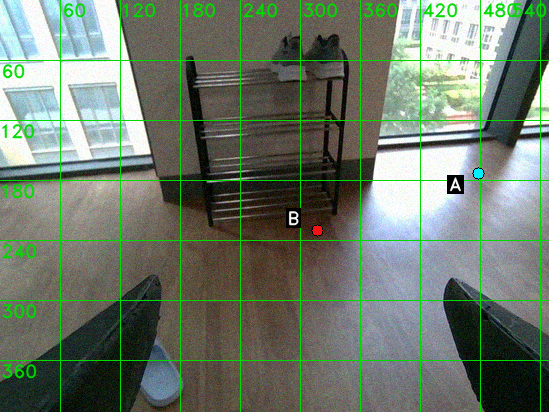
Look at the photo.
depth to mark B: 103 centimeters.
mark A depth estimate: 134 centimeters.
